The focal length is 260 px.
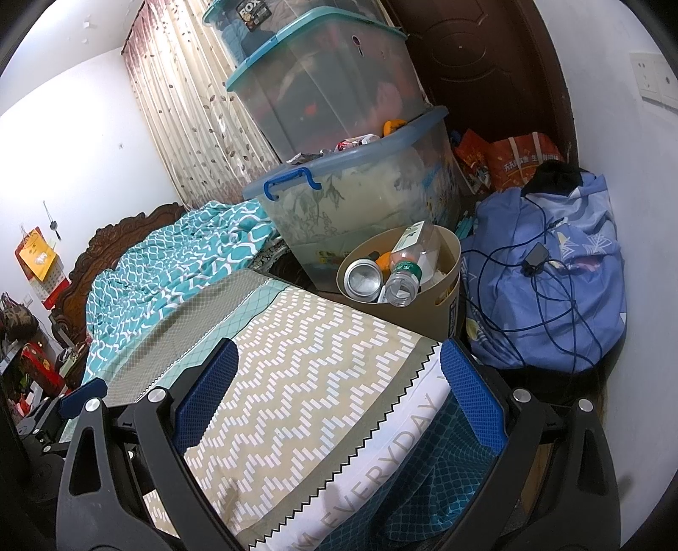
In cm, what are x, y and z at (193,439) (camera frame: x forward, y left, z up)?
(6.4, 4.9, -5.6)

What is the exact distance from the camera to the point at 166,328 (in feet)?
1.807

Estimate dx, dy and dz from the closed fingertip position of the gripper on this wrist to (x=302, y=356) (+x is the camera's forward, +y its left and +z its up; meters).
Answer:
(0.174, 0.046, -0.064)

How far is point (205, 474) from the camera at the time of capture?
19.1 cm

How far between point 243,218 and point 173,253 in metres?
1.103

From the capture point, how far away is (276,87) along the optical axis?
1.528ft

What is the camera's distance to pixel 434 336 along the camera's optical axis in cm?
40.2

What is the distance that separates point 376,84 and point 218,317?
58.5 centimetres

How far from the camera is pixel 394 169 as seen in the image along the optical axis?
0.439m

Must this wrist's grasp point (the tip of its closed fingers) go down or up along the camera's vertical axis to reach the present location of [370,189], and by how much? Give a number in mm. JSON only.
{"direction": "up", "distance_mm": 193}

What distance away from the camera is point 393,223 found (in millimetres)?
508

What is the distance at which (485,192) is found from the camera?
2.995 feet

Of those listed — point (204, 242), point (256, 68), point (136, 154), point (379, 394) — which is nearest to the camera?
point (379, 394)

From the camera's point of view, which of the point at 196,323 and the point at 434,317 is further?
the point at 196,323

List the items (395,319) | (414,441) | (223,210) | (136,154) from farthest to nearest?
(136,154) → (223,210) → (395,319) → (414,441)

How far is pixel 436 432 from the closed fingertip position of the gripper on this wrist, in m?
0.132

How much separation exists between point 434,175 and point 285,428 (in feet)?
1.993

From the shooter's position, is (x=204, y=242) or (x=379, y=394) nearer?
(x=379, y=394)

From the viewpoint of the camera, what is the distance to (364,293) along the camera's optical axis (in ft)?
1.293

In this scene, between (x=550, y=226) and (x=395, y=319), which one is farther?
(x=550, y=226)

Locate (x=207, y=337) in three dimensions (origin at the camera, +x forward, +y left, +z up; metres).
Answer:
(0.438, 0.247, -0.121)

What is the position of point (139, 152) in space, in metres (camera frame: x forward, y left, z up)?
(1.835, 1.995, 1.201)

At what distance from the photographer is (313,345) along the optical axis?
311 millimetres

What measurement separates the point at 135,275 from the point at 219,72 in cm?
154.0

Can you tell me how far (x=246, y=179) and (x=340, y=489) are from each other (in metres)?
1.820

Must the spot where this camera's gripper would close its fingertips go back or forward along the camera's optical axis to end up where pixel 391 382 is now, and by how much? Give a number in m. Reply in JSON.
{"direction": "forward", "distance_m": 0.097}

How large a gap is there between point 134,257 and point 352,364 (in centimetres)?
226.1
